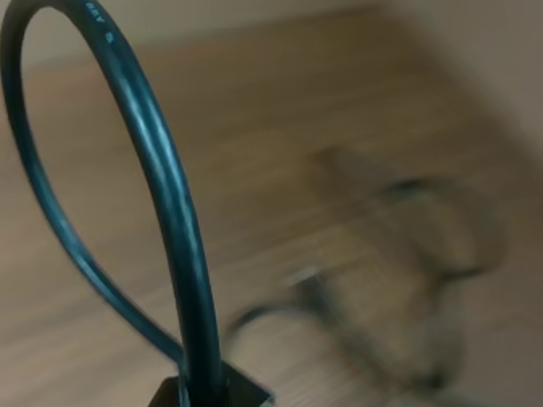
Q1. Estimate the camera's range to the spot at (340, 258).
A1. 18.0 in

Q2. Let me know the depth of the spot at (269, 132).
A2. 20.2 in

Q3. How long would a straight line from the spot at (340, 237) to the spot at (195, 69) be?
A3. 8.8 in

